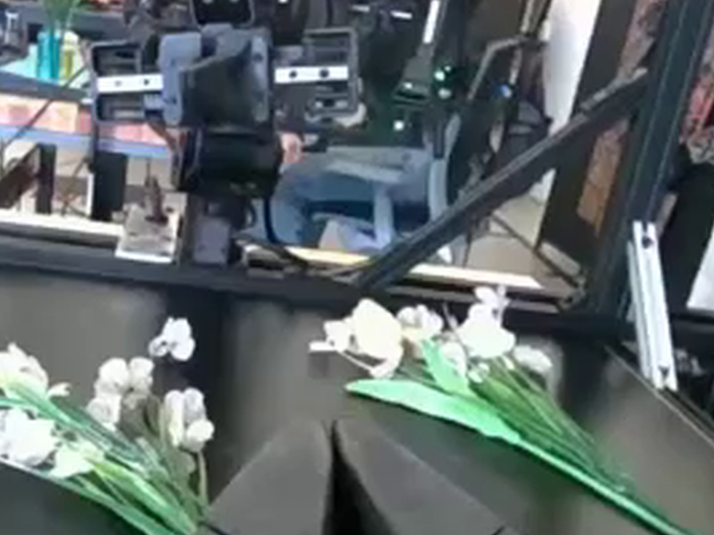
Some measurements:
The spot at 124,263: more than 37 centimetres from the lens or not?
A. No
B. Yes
B. Yes
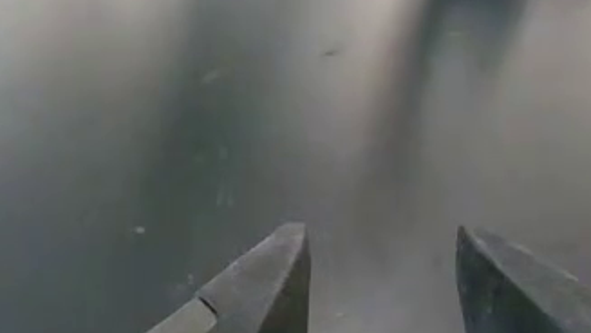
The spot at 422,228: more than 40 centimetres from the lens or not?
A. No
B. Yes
A. No
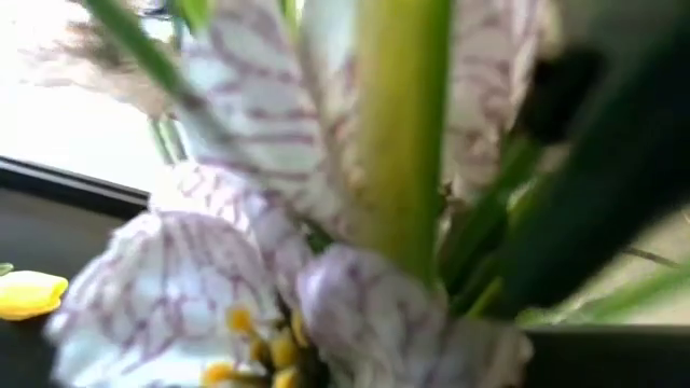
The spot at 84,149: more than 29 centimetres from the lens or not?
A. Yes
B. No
A. Yes
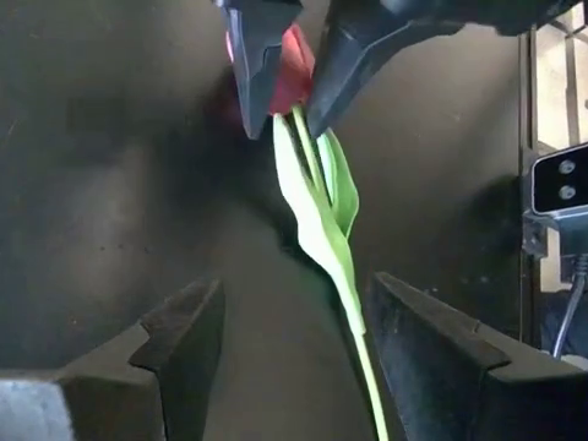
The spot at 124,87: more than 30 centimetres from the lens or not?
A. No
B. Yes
A. No
